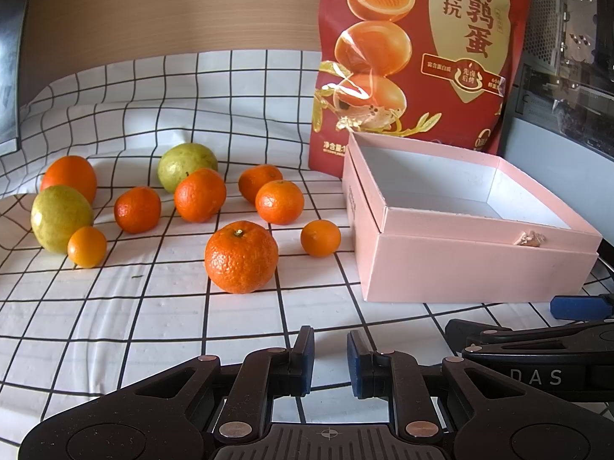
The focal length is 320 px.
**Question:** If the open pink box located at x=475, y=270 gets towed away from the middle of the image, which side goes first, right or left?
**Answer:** right

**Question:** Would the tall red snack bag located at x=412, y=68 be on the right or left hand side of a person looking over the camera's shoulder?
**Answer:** right

